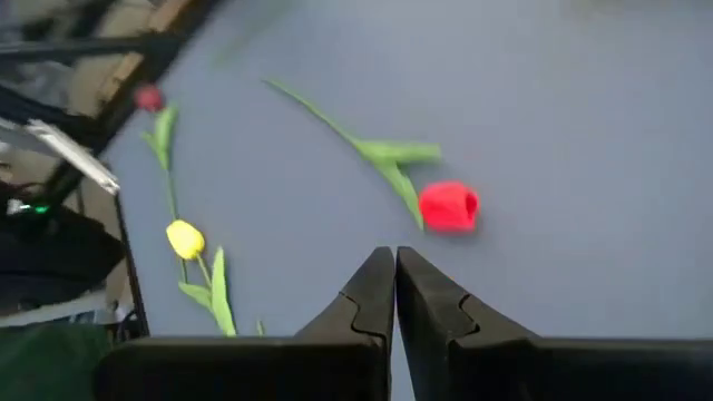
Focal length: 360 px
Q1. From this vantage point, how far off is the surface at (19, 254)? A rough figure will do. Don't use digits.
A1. one thousand sixty-four millimetres

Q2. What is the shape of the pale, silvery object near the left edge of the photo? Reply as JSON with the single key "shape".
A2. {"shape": "long thin bar"}

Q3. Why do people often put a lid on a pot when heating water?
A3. A lid keeps heat in, so the water boils sooner.

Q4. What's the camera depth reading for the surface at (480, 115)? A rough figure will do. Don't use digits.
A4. two hundred ninety-six millimetres

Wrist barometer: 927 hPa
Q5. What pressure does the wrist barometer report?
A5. 927 hPa

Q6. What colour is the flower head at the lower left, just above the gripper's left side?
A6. Yellow

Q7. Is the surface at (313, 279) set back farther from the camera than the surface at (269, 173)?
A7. no

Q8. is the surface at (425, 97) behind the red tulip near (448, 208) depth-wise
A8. yes

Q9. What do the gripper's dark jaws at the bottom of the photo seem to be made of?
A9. Hard plastic, by the look of it

